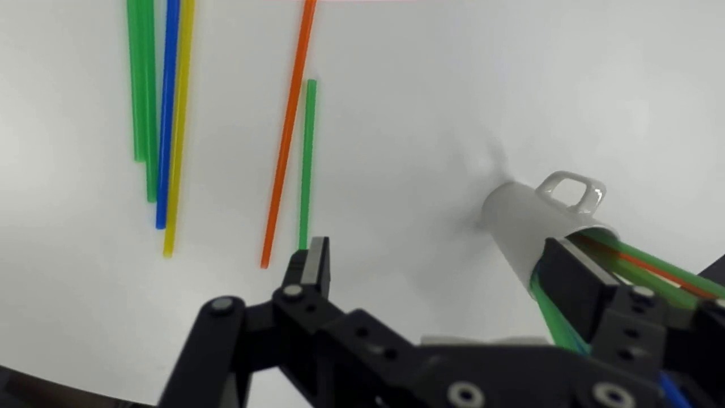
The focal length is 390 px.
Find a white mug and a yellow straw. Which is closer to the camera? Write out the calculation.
White mug: pixel (524, 217), depth ≈ 35.1 cm
Yellow straw: pixel (179, 130), depth ≈ 31.0 cm
Comparison: 31.0 < 35.1
Closer to the camera: yellow straw
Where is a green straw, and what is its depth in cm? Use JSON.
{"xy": [307, 165], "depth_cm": 34.9}
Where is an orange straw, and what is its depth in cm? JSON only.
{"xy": [288, 124], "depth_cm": 32.7}
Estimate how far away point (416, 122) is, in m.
0.352
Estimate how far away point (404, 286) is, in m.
0.448
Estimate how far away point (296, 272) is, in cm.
12.8
